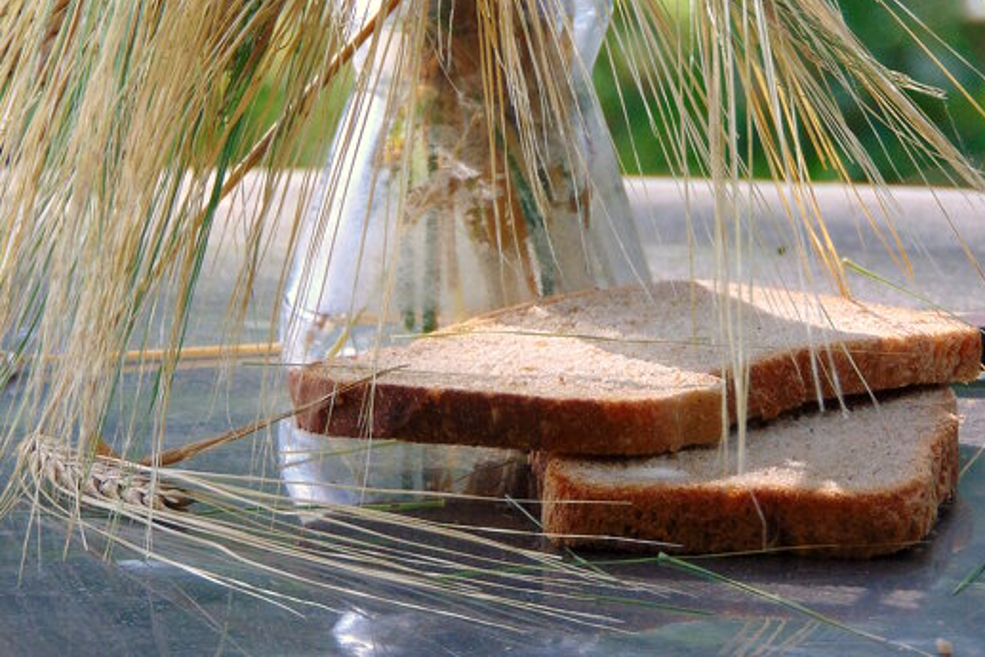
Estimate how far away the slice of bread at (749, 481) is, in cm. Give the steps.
Endpoints: (542, 532), (958, 455)
Actual size ≈ 8.2 cm
Apparent size = √((958 - 542)² + (532 - 455)²) = 423 px
Focal length ≈ 5090 px
Distance = focal length · actual size / apparent size = 5090 · 8.2 / 423 = 98.7 cm
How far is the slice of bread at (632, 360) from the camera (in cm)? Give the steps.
Endpoints: (297, 426), (963, 321)
Actual size ≈ 13.6 cm
Apparent size = √((963 - 297)² + (426 - 321)²) = 674 px
Distance = focal length · actual size / apparent size = 5090 · 13.6 / 674 = 102.7 cm
